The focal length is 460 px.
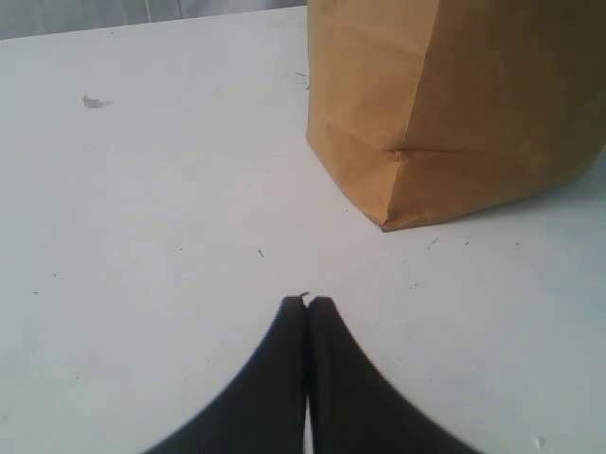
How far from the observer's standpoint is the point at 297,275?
309 mm

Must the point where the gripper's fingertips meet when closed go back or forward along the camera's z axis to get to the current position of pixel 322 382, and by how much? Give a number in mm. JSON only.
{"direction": "back", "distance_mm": 40}

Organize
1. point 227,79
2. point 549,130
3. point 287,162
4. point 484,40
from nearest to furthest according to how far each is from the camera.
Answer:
1. point 484,40
2. point 549,130
3. point 287,162
4. point 227,79

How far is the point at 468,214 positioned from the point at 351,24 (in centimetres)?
17.3

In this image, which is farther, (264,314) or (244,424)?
(264,314)

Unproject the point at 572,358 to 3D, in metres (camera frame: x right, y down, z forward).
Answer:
(0.153, 0.087, 0.267)

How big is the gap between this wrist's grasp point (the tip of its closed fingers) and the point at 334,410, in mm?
50

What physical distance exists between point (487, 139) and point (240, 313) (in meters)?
0.200

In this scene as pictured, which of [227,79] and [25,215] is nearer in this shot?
[25,215]

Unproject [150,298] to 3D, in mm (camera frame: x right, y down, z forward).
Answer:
(-95, 58, 293)

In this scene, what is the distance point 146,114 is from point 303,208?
0.207 meters

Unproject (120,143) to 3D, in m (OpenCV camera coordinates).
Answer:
(-0.165, -0.057, 0.425)

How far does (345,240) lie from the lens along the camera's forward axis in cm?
33.5

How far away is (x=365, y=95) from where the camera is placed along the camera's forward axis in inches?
11.34

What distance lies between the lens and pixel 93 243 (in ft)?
1.077

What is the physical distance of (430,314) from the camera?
288 mm

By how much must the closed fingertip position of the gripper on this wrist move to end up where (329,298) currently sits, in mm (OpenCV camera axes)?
(15, 25, 166)

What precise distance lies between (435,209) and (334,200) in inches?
3.02

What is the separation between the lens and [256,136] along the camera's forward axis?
0.437 meters

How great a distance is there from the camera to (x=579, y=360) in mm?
267

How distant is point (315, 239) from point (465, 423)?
0.149 metres

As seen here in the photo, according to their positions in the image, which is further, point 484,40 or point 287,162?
point 287,162

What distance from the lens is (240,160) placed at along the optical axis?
1.339ft

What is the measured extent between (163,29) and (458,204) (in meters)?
0.474

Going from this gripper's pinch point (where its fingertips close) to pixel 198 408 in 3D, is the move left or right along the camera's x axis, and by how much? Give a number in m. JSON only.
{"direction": "left", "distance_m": 0.055}

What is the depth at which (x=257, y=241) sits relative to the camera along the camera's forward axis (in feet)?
1.091

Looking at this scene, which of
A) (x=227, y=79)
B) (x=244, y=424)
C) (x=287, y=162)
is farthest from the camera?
(x=227, y=79)
